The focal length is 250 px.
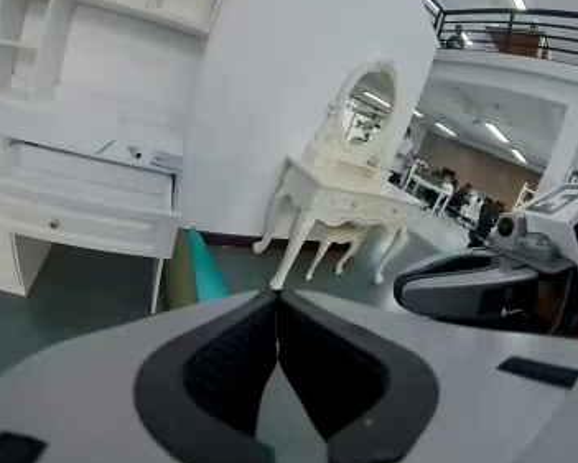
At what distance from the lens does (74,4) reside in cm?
59.6

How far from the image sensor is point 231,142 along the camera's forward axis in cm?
137.0

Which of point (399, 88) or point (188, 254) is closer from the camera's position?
point (188, 254)

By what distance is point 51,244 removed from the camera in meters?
1.077

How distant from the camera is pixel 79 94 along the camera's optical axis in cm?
86.6

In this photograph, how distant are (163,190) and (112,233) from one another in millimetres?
272

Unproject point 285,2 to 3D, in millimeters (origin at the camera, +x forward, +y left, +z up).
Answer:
(981, 0, 1220)

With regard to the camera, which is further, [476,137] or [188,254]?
[476,137]

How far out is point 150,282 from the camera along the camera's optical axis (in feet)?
4.107

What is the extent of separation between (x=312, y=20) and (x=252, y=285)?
1.666 metres

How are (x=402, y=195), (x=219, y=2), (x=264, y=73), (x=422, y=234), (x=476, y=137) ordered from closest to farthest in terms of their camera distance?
(x=219, y=2), (x=264, y=73), (x=402, y=195), (x=422, y=234), (x=476, y=137)

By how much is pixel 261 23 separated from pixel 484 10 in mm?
4135

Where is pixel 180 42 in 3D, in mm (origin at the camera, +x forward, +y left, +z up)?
(928, 544, 916)

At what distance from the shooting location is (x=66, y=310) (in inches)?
35.29

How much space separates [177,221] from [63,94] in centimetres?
104.9

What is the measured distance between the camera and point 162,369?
56mm

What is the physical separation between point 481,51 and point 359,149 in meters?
3.168

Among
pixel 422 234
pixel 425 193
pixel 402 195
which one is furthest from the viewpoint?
pixel 425 193

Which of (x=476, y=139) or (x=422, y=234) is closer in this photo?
(x=422, y=234)

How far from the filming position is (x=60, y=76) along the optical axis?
2.544 feet

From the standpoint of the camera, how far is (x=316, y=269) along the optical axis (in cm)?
197.2

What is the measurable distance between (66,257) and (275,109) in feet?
4.811

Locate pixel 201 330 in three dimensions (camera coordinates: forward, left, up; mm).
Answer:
(77, 27, -32)
